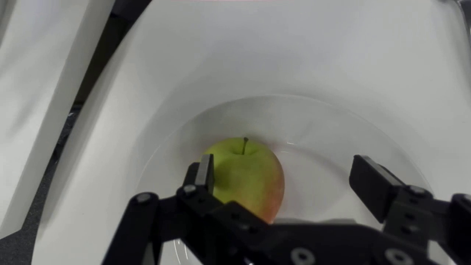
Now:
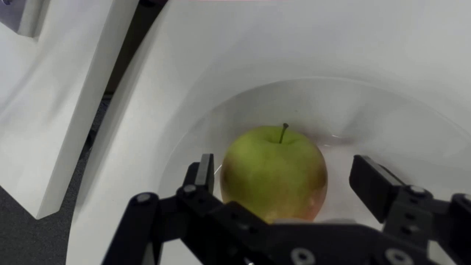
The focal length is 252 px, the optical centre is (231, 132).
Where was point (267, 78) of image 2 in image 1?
[233, 94]
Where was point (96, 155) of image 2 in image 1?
[64, 168]
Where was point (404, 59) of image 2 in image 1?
[346, 79]
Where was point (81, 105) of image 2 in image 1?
[49, 119]
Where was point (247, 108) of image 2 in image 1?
[215, 122]
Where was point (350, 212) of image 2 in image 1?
[303, 211]
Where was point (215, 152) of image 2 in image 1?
[186, 162]
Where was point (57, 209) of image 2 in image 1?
[20, 226]
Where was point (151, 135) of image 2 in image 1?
[122, 147]
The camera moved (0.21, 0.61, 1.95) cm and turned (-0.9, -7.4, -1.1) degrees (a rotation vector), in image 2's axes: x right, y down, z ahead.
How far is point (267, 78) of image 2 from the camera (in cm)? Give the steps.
Match in image 1: (233, 94)
Lens distortion: small
Without the rotation = (233, 94) rotated by (0.9, 7.4, 1.1) degrees = (267, 90)
Disparity in y = 90 − 78 = 12 px
Pixels from centre = 90 − 132 = -42 px
Depth = (focal length × move down − pixels from centre × move ahead) ÷ disparity = (252 × 0.61 − (-42) × 1.95) ÷ 12 = (153.72 − (-81.9)) ÷ 12 = 235.62 ÷ 12 = 19.6 cm
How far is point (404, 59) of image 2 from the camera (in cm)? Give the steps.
Match in image 1: (346, 79)
Lens distortion: small
Without the rotation = (346, 79) rotated by (0.9, 7.4, 1.1) degrees = (390, 74)
Disparity in y = 74 − 59 = 15 px
Pixels from centre = 74 − 132 = -58 px
Depth = (focal length × move down − pixels from centre × move ahead) ÷ disparity = (252 × 0.61 − (-58) × 1.95) ÷ 15 = (153.72 − (-113.1)) ÷ 15 = 266.82 ÷ 15 = 17.8 cm
